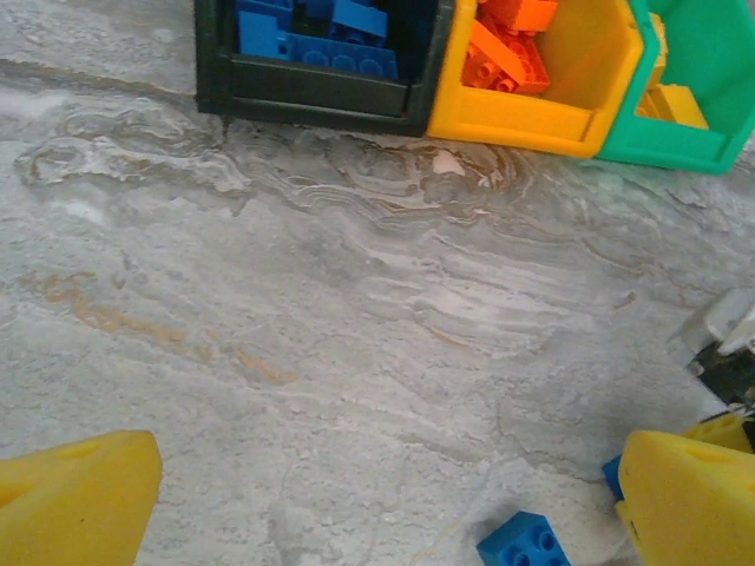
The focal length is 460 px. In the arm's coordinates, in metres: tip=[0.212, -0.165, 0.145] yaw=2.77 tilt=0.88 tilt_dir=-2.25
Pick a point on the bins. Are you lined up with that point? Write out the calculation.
Bins: at (531, 118)
Where the gripper would land if lowered straight down: (292, 463)
Error right in the picture ~ 0.119 m
Error up in the picture ~ 0.189 m
Picture right, in the arm's axes = (cos(yaw), sin(yaw)) = (cos(2.77), sin(2.77)) = (-0.932, 0.363)
Picture up, in the arm's axes = (-sin(yaw), cos(yaw)) = (-0.363, -0.932)
Move = error right * picture right + error up * picture up = 0.119 * (-0.932, 0.363) + 0.189 * (-0.363, -0.932) = (-0.180, -0.133) m
New position = tip + move = (0.212, -0.165) + (-0.180, -0.133) = (0.032, -0.298) m
Distance to move = sqrt((-0.180)**2 + (-0.133)**2) = 0.224 m
Lined up (within 0.02 m)? 0.224 >= 0.02, so no
